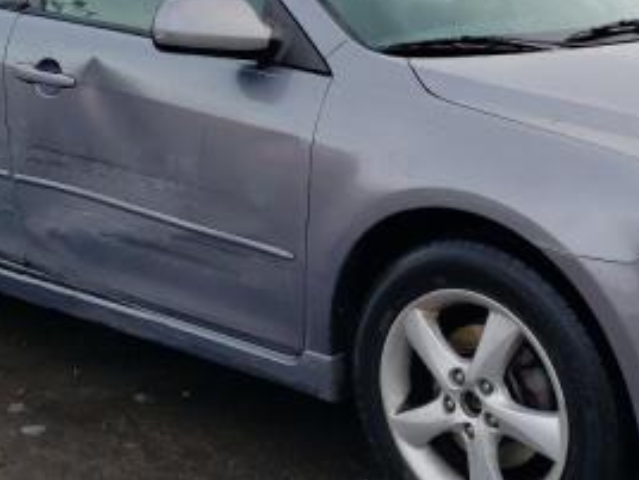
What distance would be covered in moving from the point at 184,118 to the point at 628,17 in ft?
4.65

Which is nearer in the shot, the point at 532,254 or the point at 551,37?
the point at 532,254

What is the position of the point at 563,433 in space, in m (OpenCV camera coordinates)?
(0.54, 0.43, 2.69)

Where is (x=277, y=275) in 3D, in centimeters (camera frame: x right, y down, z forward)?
(-10, 9, 319)

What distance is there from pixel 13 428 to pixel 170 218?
886 millimetres

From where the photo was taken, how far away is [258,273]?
127 inches

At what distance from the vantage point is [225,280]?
3.33m

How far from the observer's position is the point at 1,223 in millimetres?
4036

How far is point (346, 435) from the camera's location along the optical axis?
3660 millimetres

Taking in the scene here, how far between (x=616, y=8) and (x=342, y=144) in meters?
1.28

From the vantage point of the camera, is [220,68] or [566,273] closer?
[566,273]

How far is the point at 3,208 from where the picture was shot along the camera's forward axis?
13.1ft

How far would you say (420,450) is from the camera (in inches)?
119

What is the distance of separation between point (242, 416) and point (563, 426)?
136 centimetres

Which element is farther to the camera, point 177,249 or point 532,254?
point 177,249

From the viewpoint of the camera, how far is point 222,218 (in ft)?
10.7

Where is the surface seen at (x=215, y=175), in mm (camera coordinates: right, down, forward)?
(-268, -168, 3263)

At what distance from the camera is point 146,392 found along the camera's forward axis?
4.00 m

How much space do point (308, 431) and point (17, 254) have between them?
1105mm

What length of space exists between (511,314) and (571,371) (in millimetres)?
199

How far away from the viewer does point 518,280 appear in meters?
2.69
